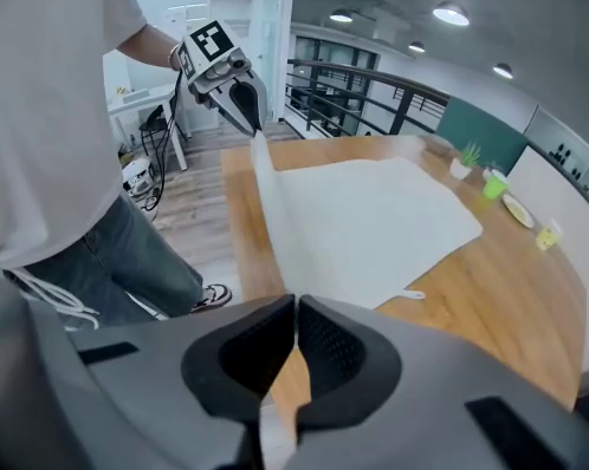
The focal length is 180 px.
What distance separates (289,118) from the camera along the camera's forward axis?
2.43 metres

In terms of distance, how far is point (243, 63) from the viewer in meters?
0.20

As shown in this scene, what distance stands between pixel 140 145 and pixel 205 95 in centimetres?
257.1

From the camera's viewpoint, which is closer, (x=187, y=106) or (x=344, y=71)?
(x=344, y=71)

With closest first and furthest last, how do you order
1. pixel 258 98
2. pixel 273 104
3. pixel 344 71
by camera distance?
pixel 258 98, pixel 344 71, pixel 273 104

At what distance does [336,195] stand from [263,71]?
3.40 metres

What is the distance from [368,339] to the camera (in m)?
0.07

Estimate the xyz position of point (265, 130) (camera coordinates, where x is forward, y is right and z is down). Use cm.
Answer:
(231.9, -44.1, -152.7)

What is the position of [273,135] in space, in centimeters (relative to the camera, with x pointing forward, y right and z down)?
(221.2, -29.8, -137.6)

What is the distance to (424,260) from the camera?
251 millimetres

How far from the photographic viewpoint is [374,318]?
83 mm

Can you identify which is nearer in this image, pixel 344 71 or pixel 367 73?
pixel 367 73

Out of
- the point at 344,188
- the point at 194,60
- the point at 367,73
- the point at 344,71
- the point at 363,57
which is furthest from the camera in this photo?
the point at 363,57

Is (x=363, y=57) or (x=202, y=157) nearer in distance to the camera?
(x=202, y=157)

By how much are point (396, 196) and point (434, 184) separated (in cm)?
17.2

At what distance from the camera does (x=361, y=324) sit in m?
0.08

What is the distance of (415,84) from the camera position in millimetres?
706

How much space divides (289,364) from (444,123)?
113.8 centimetres

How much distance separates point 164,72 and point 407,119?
266.2 centimetres

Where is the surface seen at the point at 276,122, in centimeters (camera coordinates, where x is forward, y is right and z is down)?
(252.2, -31.3, -182.2)

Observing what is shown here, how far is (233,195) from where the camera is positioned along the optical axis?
1.065ft

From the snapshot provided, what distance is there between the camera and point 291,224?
28.7 cm

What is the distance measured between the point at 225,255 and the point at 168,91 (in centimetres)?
149.9
